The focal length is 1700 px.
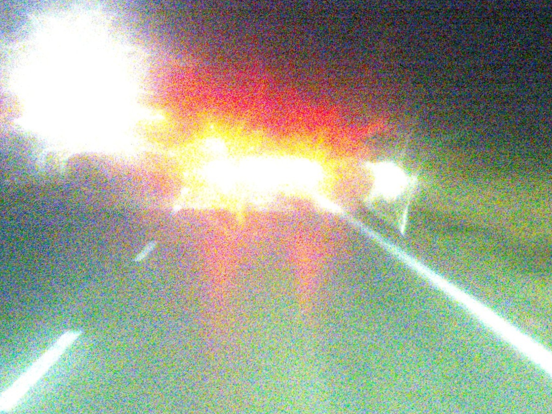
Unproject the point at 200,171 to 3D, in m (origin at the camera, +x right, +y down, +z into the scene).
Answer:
(-1.29, -0.61, 29.40)

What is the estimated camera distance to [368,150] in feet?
96.5

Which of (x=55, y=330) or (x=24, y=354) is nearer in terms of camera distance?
(x=24, y=354)

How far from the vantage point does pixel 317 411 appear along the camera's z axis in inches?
375

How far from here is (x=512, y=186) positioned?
3205cm

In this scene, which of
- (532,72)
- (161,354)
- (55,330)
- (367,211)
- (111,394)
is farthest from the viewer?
(532,72)

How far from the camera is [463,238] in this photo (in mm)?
22583

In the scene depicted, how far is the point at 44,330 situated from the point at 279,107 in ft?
54.2

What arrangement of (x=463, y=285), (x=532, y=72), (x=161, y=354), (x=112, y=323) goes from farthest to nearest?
(x=532, y=72) → (x=463, y=285) → (x=112, y=323) → (x=161, y=354)

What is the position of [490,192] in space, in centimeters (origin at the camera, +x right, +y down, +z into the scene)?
(412, -28, 3269)

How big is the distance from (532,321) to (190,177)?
53.4ft

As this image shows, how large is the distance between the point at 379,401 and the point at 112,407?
162 centimetres

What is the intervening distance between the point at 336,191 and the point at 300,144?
1.02 m

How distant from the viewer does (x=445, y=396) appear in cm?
1017

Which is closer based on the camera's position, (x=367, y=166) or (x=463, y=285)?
(x=463, y=285)

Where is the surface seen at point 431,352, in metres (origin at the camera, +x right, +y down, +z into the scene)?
(1.10, 1.02, 12.03)

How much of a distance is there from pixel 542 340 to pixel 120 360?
3303 millimetres

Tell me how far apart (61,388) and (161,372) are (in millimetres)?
828

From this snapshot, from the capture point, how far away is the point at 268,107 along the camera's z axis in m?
29.5

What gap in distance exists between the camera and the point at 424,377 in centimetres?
1079

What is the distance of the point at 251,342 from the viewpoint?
12996 millimetres

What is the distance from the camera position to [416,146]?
36.0 meters

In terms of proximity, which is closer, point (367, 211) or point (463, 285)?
point (463, 285)
